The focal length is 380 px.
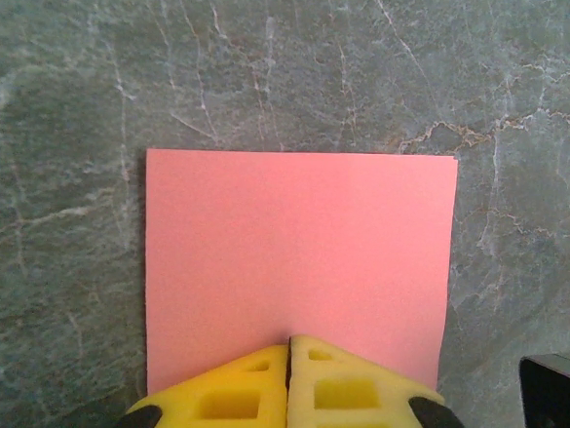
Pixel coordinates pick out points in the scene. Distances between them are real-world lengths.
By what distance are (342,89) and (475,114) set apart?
59 mm

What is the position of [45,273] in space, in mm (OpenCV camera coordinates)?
(-39, 10, 62)

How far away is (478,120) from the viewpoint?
0.126 meters

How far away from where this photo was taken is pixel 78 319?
66 mm

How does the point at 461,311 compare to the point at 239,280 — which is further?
the point at 461,311

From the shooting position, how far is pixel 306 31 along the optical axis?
8.4 centimetres

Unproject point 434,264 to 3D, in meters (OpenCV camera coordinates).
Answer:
(0.048, 0.016, 0.123)

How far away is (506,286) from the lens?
15.4 cm

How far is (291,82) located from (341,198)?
0.031m

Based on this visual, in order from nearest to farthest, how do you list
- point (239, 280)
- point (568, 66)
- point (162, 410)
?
1. point (162, 410)
2. point (239, 280)
3. point (568, 66)

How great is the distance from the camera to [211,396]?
0.226 feet

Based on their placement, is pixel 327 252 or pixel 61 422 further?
pixel 327 252

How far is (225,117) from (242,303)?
0.040 m

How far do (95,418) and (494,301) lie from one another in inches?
5.61

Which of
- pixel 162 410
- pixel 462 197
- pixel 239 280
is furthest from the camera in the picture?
pixel 462 197

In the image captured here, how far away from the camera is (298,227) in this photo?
8.9 centimetres

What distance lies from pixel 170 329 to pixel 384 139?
0.070 meters

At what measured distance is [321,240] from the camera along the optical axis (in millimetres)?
94

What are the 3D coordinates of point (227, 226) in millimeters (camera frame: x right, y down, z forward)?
(-12, 3, 79)

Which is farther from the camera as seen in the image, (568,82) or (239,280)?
(568,82)

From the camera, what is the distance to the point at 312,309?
0.314 ft

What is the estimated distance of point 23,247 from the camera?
0.060 metres

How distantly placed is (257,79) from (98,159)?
0.035 meters
